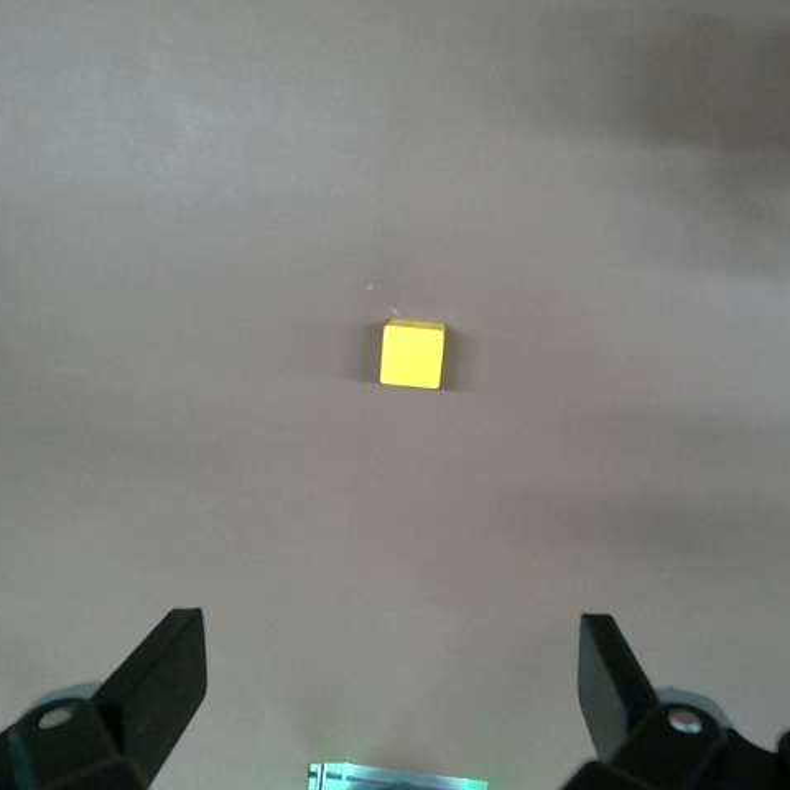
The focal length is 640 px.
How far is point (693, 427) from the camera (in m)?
0.58
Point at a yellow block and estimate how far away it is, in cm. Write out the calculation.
Pixel: (412, 344)
Edge pixels: (409, 385), (415, 321)
Size in pixels = sqrt((415 - 409)^2 + (385 - 321)^2) = 64 px
Real size ≈ 5.3 cm
Distance = focal length * real size / size in pixels = 640 * 5.3 / 64 = 53.0 cm
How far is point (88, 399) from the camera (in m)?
0.59
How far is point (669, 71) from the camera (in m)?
0.51
